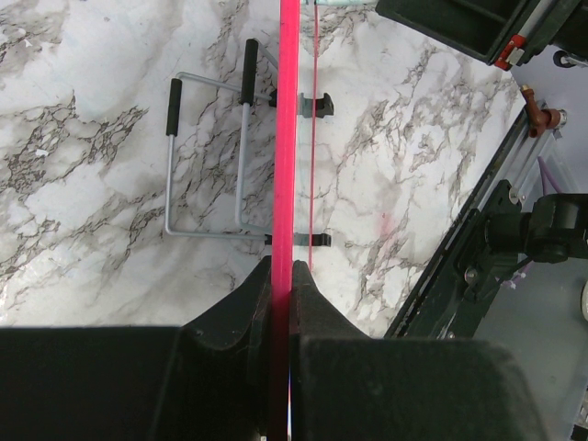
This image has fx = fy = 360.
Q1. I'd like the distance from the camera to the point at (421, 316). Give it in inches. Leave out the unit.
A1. 19.6

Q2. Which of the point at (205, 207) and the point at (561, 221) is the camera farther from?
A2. point at (561, 221)

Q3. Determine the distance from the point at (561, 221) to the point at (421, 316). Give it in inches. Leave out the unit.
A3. 8.5

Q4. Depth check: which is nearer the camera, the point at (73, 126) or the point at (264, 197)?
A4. point at (73, 126)

